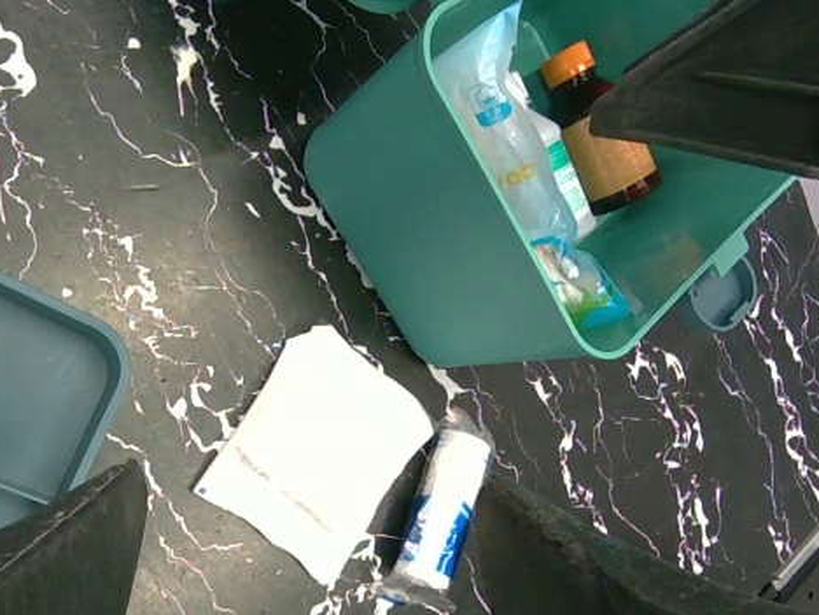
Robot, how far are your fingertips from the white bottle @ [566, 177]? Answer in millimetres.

306 mm

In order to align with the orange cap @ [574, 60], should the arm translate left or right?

right

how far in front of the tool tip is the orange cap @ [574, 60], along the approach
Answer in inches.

12.9 in

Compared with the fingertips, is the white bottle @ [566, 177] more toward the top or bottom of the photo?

top

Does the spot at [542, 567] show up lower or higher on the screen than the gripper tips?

lower

